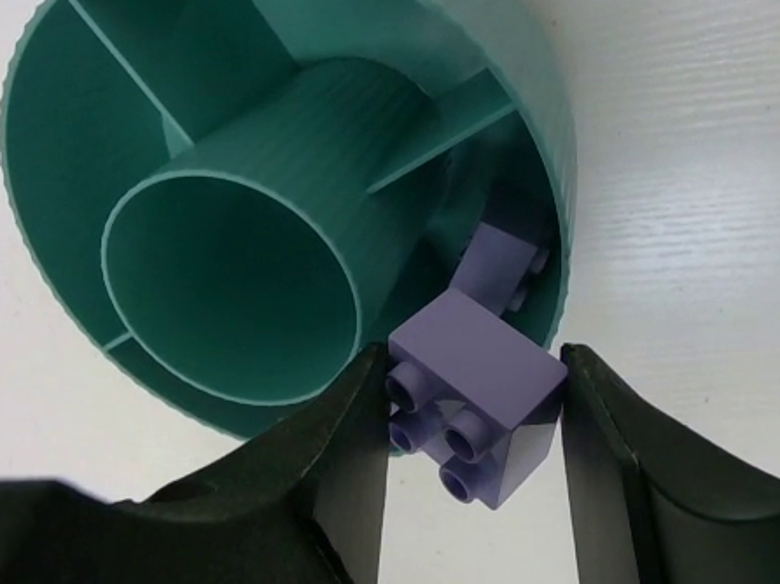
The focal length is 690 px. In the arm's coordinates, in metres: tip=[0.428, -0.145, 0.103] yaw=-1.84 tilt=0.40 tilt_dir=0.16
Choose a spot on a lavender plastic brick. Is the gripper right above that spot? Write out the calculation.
Lavender plastic brick: pixel (474, 404)
Spot straight below the gripper: (477, 358)
Offset right in the image ≈ 0.003 m
Offset up in the image ≈ 0.006 m (measured parallel to the ground, though from here the point appears below the landing spot)
Image right, in the arm's axes = (cos(yaw), sin(yaw)) = (cos(-1.84), sin(-1.84)) = (-0.266, -0.964)
Image up, in the arm's axes = (-sin(yaw), cos(yaw)) = (0.964, -0.266)
Move = offset right * image right + offset up * image up = 0.003 * (-0.266, -0.964) + 0.006 * (0.964, -0.266) = (0.005, -0.004) m
New position = tip + move = (0.428, -0.145) + (0.005, -0.004) = (0.433, -0.149) m
Distance to move = sqrt(0.005^2 + (-0.004)^2) = 0.006 m
Lined up (within 0.02 m)? 0.006 < 0.02, so yes
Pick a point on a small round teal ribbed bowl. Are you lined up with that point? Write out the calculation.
Small round teal ribbed bowl: pixel (478, 25)
Spot straight below the gripper: (477, 358)
Offset right in the image ≈ -0.006 m
Offset up in the image ≈ 0.063 m
Image right, in the arm's axes = (cos(yaw), sin(yaw)) = (cos(-1.84), sin(-1.84)) = (-0.266, -0.964)
Image up, in the arm's axes = (-sin(yaw), cos(yaw)) = (0.964, -0.266)
Move = offset right * image right + offset up * image up = -0.006 * (-0.266, -0.964) + 0.063 * (0.964, -0.266) = (0.062, -0.011) m
New position = tip + move = (0.428, -0.145) + (0.062, -0.011) = (0.490, -0.156) m
Distance to move = sqrt(0.062^2 + (-0.011)^2) = 0.063 m
Lined up (within 0.02 m)? 0.063 >= 0.02, so no
